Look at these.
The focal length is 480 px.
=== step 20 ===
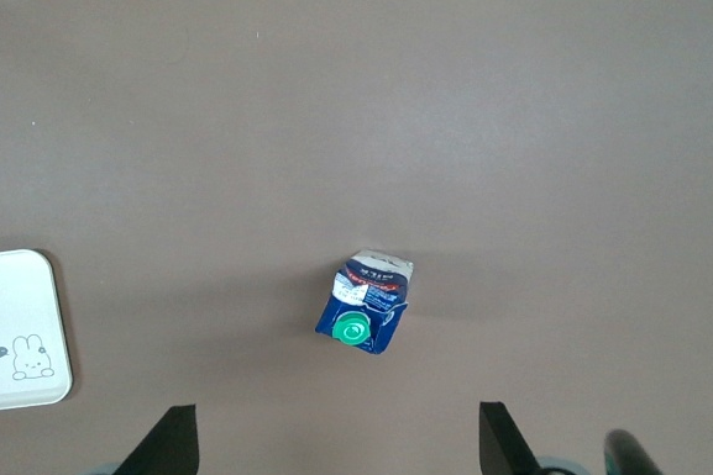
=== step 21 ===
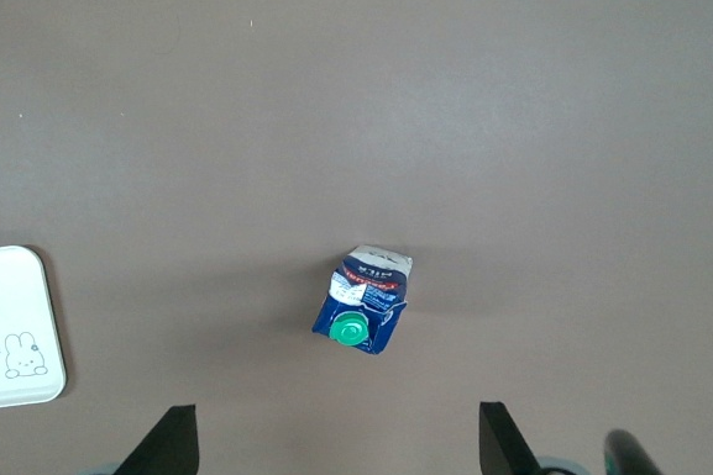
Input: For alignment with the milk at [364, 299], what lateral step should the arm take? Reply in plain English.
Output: The horizontal offset in the image from the tool tip to the milk at [364, 299] is 9 mm right.
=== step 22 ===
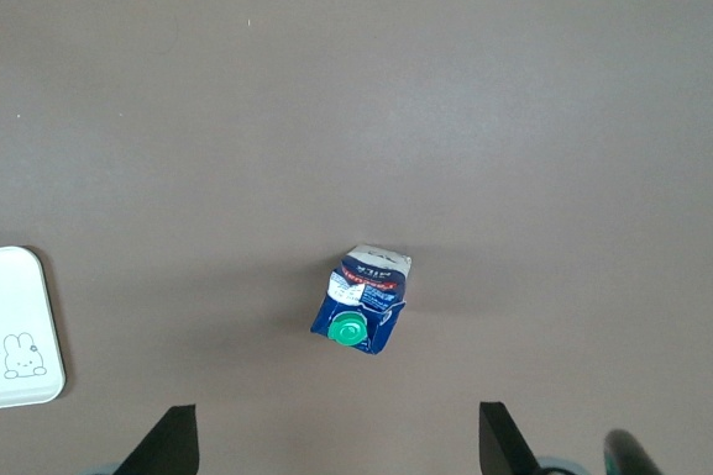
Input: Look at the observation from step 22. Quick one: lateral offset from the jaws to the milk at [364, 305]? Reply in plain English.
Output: The lateral move that lines the hand up with the milk at [364, 305] is 9 mm right.
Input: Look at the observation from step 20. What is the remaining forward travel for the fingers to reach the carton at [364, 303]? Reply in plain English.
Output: The along-axis distance from the fingertips to the carton at [364, 303] works out to 279 mm.
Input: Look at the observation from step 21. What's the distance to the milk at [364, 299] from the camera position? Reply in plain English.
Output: The milk at [364, 299] is at a depth of 432 mm.
